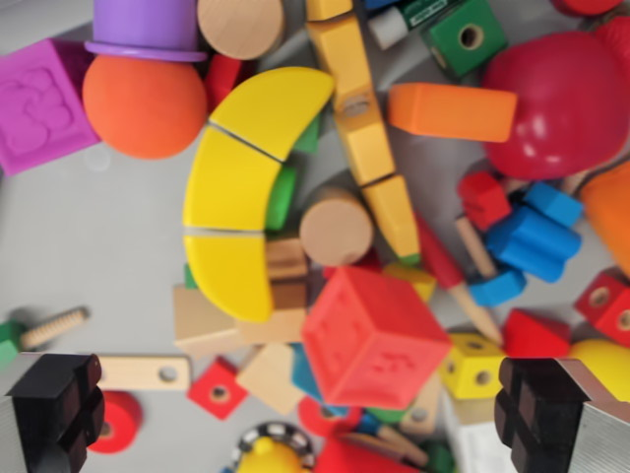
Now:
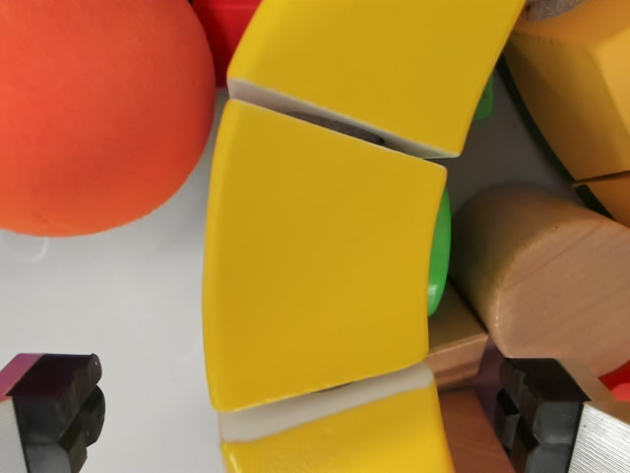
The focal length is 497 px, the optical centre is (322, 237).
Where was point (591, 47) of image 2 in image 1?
[347, 133]
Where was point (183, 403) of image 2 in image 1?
[159, 260]
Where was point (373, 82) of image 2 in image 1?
[257, 130]
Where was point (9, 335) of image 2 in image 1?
[79, 205]
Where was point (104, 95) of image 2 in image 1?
[171, 116]
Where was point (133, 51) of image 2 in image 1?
[182, 104]
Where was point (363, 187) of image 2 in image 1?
[248, 163]
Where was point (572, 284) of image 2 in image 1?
[333, 223]
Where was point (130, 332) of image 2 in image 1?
[140, 217]
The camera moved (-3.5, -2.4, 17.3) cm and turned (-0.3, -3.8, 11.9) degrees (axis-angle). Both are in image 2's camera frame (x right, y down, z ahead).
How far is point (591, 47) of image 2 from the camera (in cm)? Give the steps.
Same point in image 1: (347, 133)
Lens distortion: small
With the camera's turn undone = (347, 133) rotated by (0.3, 3.8, -11.9) degrees = (358, 124)
Disparity in x = 358 − 591 = -233 px
Pixels from centre = 358 − 322 = 36 px
Depth = (focal length × move right − pixels from centre × move ahead) / disparity = (497 × (-3.5) − 36 × 17.3) / (-233) = (-1739.5 − 622.8) / (-233) = -2362.3 / (-233) = 10.1 cm
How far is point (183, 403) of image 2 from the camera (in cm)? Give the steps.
Same point in image 1: (159, 260)
Lens distortion: small
With the camera's turn undone = (159, 260) rotated by (0.3, 3.8, -11.9) degrees = (202, 286)
Disparity in y = 286 − 403 = -117 px
Pixels from centre = 286 − 237 = 49 px
Depth = (focal length × move down − pixels from centre × move ahead) / disparity = (497 × (-2.4) − 49 × 17.3) / (-117) = (-1192.8 − 847.7) / (-117) = -2040.5 / (-117) = 17.4 cm
